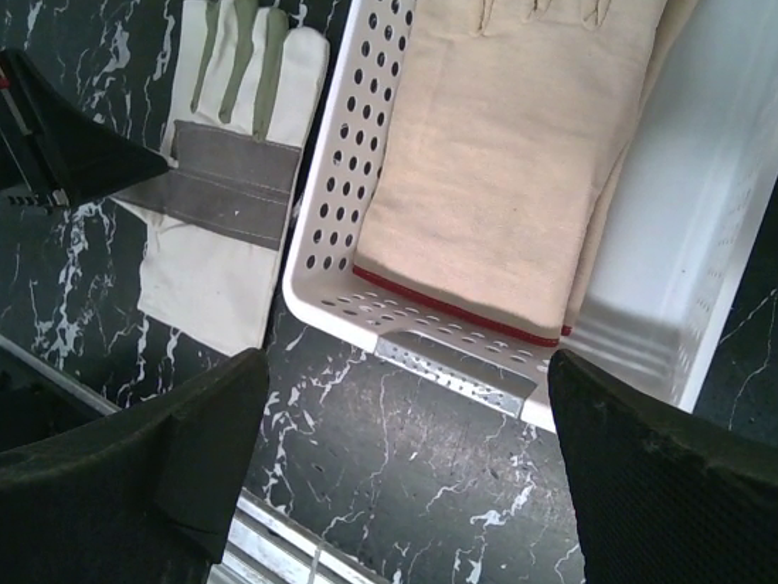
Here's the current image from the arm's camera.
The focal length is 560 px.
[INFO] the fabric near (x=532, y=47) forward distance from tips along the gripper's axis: 20 cm
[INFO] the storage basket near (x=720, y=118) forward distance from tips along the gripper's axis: 17 cm
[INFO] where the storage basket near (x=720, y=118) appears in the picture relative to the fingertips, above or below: Above
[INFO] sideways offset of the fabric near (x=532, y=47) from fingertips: Right 6 cm
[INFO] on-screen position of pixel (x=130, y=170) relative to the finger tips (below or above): Above
